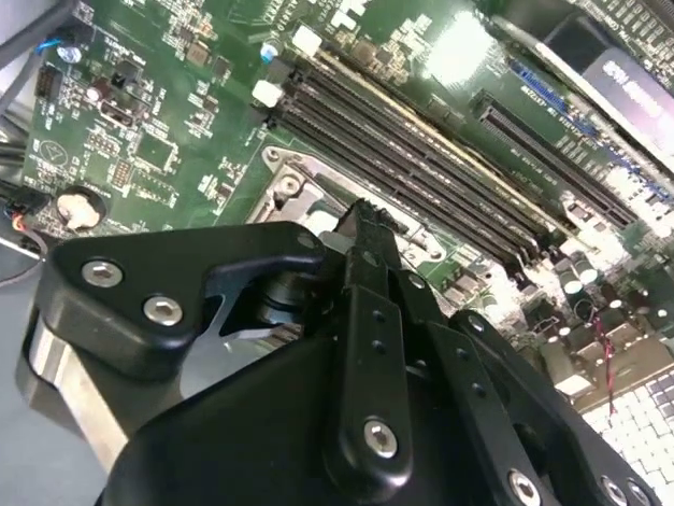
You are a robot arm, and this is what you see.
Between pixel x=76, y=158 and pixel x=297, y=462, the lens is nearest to pixel x=297, y=462.
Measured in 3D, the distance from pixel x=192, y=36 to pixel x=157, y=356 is 137 mm.
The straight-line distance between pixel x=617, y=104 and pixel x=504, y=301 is 150 mm.
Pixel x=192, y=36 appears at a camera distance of 159 mm.
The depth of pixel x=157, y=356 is 67 mm.
